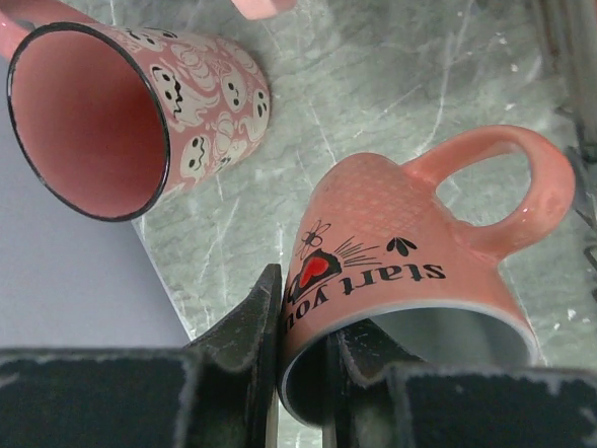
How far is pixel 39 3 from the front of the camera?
202 millimetres

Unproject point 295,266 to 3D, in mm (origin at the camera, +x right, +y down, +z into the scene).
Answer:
(-1, 12, 118)

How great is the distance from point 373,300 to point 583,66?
0.404 feet

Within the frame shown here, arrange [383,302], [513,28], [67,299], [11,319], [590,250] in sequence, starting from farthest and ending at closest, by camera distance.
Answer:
[67,299] > [11,319] > [590,250] > [513,28] > [383,302]

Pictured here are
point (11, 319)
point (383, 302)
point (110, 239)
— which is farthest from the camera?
point (110, 239)

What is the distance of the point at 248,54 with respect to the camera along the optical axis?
0.26 metres

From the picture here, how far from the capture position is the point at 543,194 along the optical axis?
93 millimetres

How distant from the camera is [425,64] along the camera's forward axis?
228 millimetres

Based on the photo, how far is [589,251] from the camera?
0.779ft

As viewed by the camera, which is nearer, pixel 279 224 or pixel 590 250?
pixel 590 250

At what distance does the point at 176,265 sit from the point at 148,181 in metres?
0.14

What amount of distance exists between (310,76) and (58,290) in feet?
0.83

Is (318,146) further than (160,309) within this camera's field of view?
No

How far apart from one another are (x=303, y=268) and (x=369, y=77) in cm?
17.0

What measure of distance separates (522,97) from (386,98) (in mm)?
76

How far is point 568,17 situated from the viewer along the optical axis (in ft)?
0.47

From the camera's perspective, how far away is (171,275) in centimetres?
35.8

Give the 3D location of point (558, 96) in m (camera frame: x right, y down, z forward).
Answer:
(0.143, -0.070, 0.212)

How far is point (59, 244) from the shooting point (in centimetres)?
32.2

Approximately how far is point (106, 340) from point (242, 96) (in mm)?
247

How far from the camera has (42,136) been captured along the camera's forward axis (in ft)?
0.65

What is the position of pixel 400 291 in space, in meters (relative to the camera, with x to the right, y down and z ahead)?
(0.023, 0.015, 0.088)

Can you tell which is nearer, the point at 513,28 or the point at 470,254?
the point at 470,254
